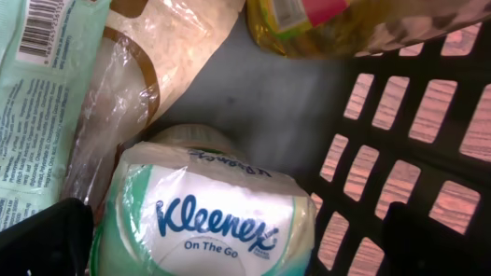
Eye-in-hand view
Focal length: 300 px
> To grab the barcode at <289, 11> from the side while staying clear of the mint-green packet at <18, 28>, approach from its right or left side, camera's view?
Right.
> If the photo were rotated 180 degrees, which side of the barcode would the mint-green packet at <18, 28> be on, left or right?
Right.
